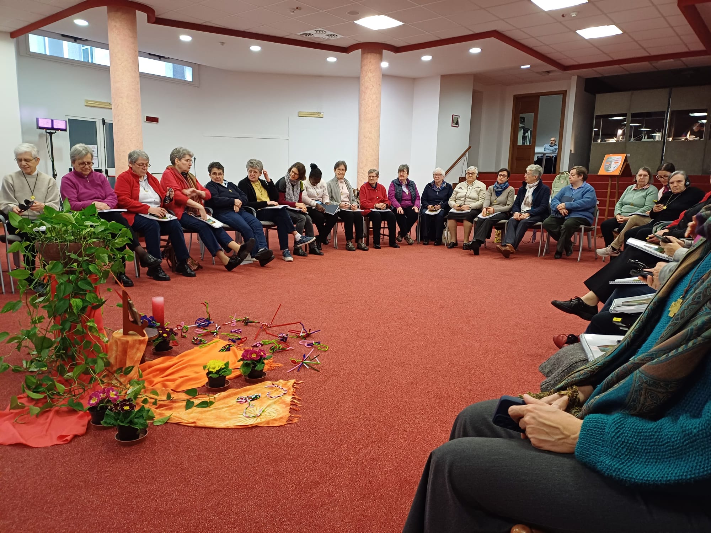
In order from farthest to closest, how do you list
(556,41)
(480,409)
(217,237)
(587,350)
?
1. (556,41)
2. (217,237)
3. (587,350)
4. (480,409)

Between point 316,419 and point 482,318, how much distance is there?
1.95m

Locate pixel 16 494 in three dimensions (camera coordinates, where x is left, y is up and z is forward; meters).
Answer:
(1.08, -0.73, 1.58)

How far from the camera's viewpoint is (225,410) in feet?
7.11

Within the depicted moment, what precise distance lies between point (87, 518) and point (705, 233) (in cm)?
179

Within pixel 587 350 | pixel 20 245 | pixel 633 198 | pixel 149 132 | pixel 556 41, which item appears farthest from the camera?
pixel 149 132

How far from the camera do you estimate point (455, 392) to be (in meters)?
2.41

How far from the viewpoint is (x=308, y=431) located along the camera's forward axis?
2014mm

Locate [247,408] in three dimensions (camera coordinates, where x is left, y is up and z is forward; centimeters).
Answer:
(47, -62, 218)

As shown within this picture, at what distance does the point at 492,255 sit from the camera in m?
7.00

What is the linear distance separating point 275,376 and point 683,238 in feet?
9.48

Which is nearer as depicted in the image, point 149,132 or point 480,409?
point 480,409

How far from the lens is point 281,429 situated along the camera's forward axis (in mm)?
2025

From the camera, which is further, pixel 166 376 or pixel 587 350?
pixel 166 376

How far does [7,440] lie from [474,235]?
20.5 feet

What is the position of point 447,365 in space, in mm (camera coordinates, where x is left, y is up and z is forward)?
(-509, -550, 2748)

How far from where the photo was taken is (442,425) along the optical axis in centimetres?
209

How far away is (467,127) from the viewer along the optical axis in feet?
39.6

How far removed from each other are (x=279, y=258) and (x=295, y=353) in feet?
11.3

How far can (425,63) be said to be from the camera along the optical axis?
33.6ft

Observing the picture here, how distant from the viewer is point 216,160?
11961 millimetres

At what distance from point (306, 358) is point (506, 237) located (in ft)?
16.3

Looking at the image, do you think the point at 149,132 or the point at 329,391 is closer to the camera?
the point at 329,391
